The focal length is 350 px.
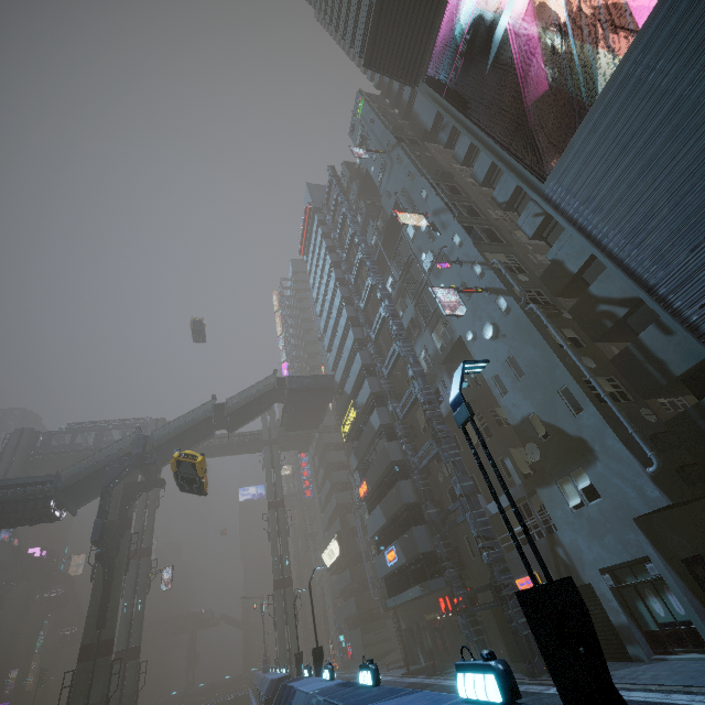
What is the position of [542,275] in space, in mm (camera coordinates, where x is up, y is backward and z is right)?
(3930, -18094, 9754)

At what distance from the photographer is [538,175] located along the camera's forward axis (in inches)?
648

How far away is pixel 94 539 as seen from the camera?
86.4 ft

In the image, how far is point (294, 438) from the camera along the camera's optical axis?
5644 cm

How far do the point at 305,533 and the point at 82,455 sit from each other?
145ft

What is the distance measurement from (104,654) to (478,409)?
110 ft

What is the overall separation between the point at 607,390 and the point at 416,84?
22.3 metres

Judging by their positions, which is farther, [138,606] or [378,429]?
[138,606]

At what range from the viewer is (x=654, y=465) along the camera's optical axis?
12180 millimetres

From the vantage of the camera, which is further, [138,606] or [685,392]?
[138,606]

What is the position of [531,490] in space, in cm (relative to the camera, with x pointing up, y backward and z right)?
(-675, -1720, 874)

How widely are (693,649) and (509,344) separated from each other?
494 inches

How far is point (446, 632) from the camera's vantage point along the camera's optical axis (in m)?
24.6

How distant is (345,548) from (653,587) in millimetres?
37652

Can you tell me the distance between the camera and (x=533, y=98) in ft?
112

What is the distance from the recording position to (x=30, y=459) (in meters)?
45.3

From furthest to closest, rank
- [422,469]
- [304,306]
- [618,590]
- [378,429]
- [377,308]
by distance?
[304,306]
[377,308]
[378,429]
[422,469]
[618,590]

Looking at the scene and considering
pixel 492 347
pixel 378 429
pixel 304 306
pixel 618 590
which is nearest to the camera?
pixel 618 590

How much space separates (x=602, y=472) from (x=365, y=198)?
34136mm

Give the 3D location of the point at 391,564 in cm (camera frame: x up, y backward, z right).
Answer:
(-1540, -2559, 284)

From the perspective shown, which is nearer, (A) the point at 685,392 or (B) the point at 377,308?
(A) the point at 685,392

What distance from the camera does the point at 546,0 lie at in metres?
32.8

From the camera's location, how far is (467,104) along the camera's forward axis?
78.9 feet
